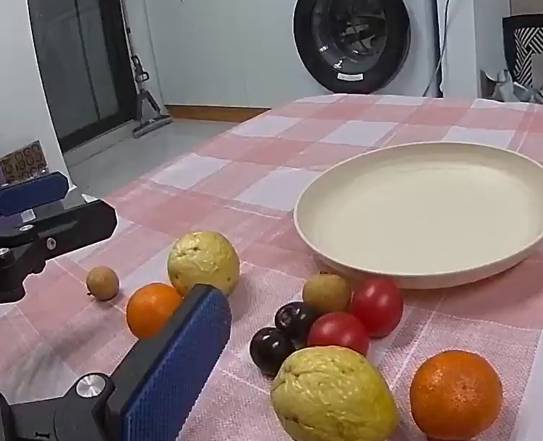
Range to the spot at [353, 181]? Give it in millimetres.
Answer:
~382 mm.
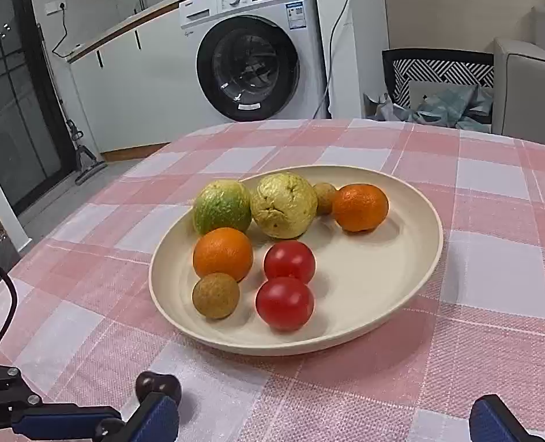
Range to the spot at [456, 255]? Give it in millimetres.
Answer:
~216 mm.
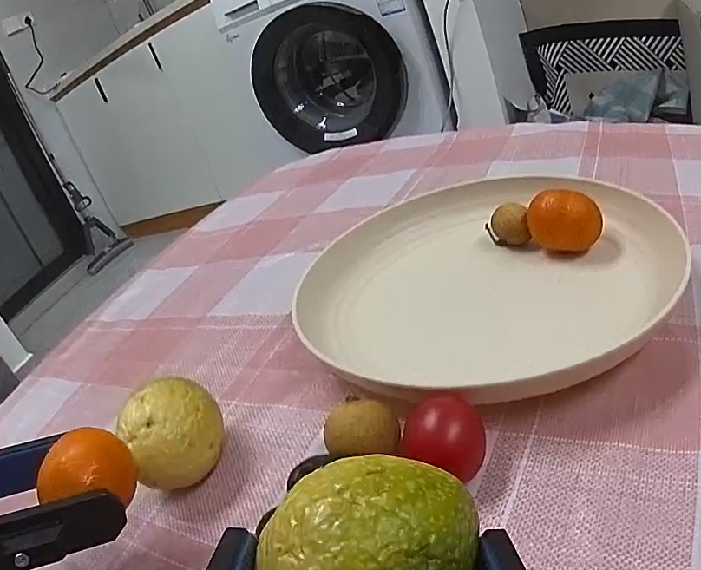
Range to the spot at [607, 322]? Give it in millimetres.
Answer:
~215 mm.
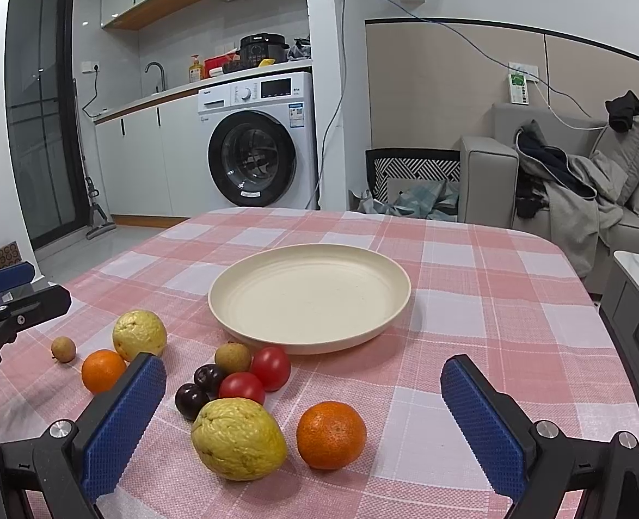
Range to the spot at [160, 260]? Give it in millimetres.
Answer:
~462 mm.
